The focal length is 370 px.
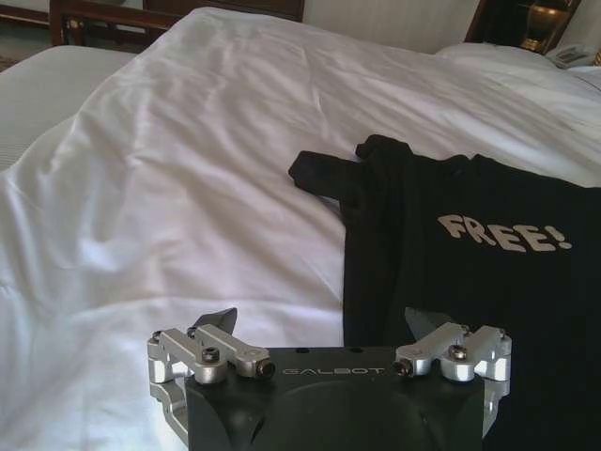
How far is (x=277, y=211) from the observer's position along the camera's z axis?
1.390ft

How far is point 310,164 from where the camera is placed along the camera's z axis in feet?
1.544

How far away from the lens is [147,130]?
20.68 inches

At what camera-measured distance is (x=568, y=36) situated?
227.6 cm

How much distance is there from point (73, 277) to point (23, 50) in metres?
2.977

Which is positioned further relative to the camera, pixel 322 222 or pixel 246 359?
pixel 322 222

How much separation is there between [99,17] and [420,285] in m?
1.599

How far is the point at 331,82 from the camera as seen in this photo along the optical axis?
0.883 m

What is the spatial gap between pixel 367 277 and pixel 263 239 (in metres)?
0.112

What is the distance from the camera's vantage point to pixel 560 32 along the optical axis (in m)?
2.229

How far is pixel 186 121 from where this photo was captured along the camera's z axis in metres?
0.567

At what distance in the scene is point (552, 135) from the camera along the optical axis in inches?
33.45

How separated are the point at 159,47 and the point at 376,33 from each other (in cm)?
288.8

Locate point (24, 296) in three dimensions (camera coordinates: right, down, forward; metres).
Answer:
(-0.222, 0.053, 0.293)

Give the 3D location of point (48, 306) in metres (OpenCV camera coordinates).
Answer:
(-0.205, 0.061, 0.296)

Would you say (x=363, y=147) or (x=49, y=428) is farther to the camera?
(x=363, y=147)

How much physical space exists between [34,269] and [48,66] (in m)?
1.145

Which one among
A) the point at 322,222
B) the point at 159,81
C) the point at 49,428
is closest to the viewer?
the point at 49,428

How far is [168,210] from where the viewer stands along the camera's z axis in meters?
0.390

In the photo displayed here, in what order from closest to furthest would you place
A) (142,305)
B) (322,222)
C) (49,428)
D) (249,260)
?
(49,428) < (142,305) < (249,260) < (322,222)

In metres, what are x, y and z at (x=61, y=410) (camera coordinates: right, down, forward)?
(-0.157, 0.117, 0.238)

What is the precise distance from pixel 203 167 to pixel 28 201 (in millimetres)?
187

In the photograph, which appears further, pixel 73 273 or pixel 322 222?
pixel 322 222
